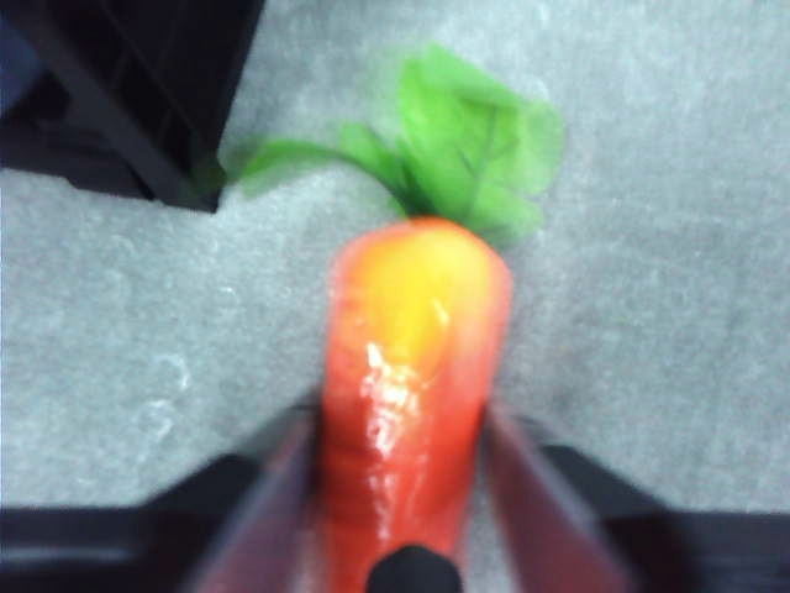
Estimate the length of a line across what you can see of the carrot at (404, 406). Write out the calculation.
True size ≈ 3.4 cm
Edges: (322, 399), (480, 413)
Apparent size = √((480 − 322)² + (413 − 399)²) = 159 px
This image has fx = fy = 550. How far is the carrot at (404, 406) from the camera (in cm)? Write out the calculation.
Distance = focal length × true size ÷ apparent size = 550 × 3.4 ÷ 159 = 11.8 cm
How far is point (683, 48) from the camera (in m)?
0.171
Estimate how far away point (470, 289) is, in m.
0.115
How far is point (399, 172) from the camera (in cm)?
16.0
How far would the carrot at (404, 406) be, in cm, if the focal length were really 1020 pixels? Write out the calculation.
Distance = focal length × true size ÷ apparent size = 1020 × 3.4 ÷ 159 = 21.8 cm
